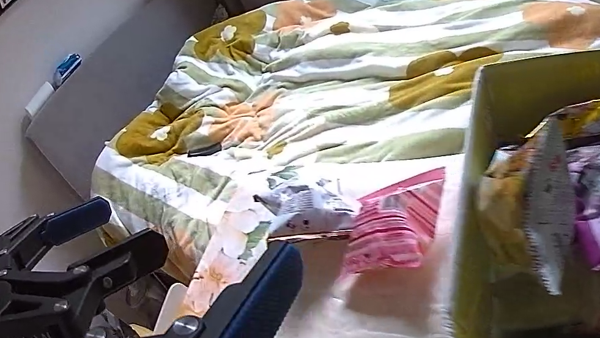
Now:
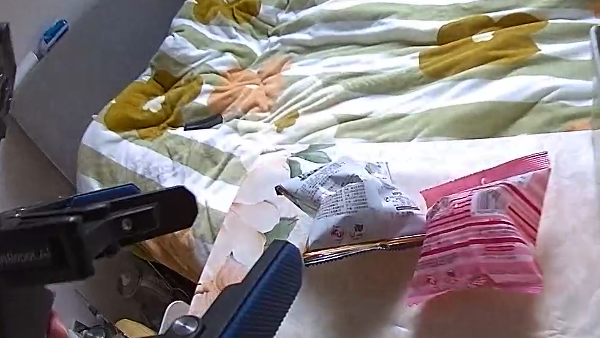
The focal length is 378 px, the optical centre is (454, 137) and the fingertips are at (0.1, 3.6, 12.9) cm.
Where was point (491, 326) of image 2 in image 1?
[400, 298]
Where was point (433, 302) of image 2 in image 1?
[360, 278]
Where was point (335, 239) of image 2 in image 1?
[289, 229]
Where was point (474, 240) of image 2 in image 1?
[379, 229]
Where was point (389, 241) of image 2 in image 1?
[329, 233]
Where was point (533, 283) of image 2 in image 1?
[415, 260]
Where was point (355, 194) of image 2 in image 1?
[304, 198]
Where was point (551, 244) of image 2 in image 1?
[450, 237]
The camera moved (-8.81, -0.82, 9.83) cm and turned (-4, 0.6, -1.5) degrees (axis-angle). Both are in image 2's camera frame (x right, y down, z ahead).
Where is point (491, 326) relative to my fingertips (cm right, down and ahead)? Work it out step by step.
Same point in image 1: (400, 298)
Lens distortion: too large to triangulate
Depth ≈ 25.4 cm
Right of the camera ≈ 2.7 cm
Down from the camera ≈ 14.0 cm
Offset = (right, down, depth) - fingertips = (2.7, 14.0, 25.4) - (0.1, 3.6, 12.9) = (2.6, 10.4, 12.5) cm
If I closed now, would that point be between the fingertips? no
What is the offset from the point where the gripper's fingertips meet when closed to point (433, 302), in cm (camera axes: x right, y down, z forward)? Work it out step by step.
Same point in image 1: (360, 278)
Lens distortion: too large to triangulate
Depth ≈ 27.2 cm
Right of the camera ≈ -1.6 cm
Down from the camera ≈ 12.7 cm
Offset = (right, down, depth) - fingertips = (-1.6, 12.7, 27.2) - (0.1, 3.6, 12.9) = (-1.7, 9.1, 14.3) cm
If I closed now, would that point be between the fingertips? no
